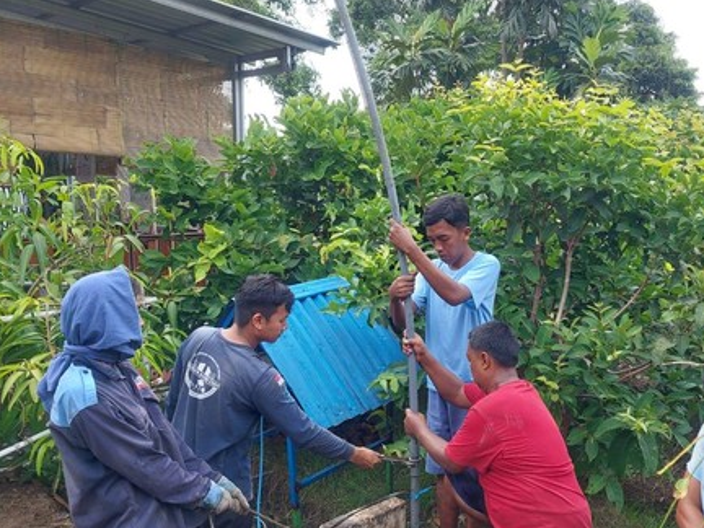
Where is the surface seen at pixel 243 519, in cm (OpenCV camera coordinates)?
(-48, 114, 322)

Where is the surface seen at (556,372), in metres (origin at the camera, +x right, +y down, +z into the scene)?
(1.08, 0.57, 3.73)

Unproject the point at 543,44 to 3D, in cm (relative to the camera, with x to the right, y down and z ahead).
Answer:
(371, -423, 1401)

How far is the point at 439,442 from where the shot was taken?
3049 mm

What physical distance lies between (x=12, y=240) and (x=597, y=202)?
346 centimetres

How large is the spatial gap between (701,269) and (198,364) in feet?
9.73

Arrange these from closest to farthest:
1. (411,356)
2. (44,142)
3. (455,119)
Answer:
(411,356) → (455,119) → (44,142)

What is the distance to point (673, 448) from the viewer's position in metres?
4.71

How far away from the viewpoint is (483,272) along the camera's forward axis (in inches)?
140

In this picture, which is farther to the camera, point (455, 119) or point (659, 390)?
point (455, 119)

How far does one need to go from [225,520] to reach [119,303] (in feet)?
3.62

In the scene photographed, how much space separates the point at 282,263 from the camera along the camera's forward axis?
17.6ft

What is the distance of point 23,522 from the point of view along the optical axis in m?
4.28

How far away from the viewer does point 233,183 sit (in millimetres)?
5934

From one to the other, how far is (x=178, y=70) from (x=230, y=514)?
294 inches

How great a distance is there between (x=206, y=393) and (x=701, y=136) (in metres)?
4.81

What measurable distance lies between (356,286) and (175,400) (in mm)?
1224

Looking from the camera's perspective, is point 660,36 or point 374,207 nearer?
point 374,207

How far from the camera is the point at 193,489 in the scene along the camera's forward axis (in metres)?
2.87

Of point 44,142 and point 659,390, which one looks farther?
point 44,142

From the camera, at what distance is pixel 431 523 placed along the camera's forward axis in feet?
14.0

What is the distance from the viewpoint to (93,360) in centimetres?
277

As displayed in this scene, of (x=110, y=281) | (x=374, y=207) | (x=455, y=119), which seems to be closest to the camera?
(x=110, y=281)
